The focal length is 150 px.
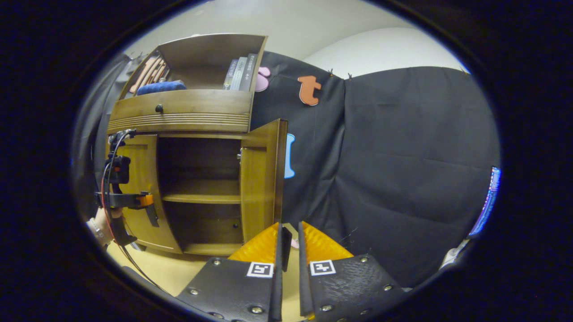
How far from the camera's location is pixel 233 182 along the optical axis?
23.28 inches

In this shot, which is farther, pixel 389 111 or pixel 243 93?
pixel 389 111

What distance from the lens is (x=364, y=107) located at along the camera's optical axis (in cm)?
86.7

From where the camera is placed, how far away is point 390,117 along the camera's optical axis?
2.282 feet

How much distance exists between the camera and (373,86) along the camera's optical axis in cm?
79.0

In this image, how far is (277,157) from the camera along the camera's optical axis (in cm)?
14.2

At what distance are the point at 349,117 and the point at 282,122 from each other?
1.022m

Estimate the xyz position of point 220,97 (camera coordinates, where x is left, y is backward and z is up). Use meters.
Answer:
(0.197, -0.349, 0.224)

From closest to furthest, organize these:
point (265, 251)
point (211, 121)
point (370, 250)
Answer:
point (265, 251)
point (211, 121)
point (370, 250)

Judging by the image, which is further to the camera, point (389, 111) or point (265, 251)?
point (389, 111)

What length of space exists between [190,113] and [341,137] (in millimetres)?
982

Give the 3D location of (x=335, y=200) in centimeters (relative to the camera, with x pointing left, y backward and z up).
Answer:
(-36.9, -102.8, -30.9)

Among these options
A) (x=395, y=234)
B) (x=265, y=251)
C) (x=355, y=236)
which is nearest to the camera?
(x=265, y=251)

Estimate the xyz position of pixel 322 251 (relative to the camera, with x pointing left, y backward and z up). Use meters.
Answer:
(-0.025, -0.086, -0.072)

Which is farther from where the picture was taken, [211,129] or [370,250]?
[370,250]

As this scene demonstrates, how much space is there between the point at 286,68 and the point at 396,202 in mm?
1299

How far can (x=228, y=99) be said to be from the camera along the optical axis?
358 millimetres

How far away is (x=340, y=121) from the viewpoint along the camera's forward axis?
101.9 centimetres

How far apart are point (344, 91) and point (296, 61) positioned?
0.515 metres

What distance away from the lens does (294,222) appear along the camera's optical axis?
0.990 meters

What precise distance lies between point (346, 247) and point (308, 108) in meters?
1.210

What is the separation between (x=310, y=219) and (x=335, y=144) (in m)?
0.687

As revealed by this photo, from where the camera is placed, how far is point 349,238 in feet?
2.795
